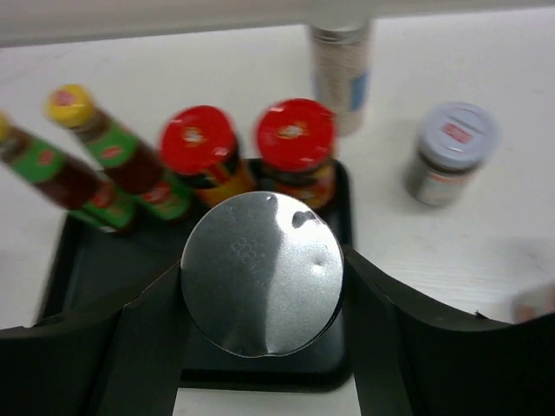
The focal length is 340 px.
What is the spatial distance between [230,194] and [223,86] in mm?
230

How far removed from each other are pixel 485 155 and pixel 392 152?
12.7cm

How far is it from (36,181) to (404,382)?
332 millimetres

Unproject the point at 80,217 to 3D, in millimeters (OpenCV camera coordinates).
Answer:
(-209, 7, 356)

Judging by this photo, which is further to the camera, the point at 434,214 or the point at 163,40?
the point at 163,40

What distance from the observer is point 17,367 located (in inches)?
1.94

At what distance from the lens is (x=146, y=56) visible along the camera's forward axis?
534mm

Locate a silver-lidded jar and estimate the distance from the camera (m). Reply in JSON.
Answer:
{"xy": [261, 273], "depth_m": 0.113}

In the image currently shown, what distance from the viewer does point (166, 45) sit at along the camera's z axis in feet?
1.76

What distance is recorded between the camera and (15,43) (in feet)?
2.02

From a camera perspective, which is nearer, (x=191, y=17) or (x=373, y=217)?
(x=373, y=217)

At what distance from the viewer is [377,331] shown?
9.1 centimetres

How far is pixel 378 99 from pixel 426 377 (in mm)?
418

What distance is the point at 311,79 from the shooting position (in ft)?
1.51

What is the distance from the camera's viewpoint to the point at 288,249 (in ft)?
0.38

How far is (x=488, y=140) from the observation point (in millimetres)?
281

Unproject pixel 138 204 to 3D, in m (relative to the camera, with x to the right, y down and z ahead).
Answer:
(-0.171, -0.008, 0.414)

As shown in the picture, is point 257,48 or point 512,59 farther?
point 257,48
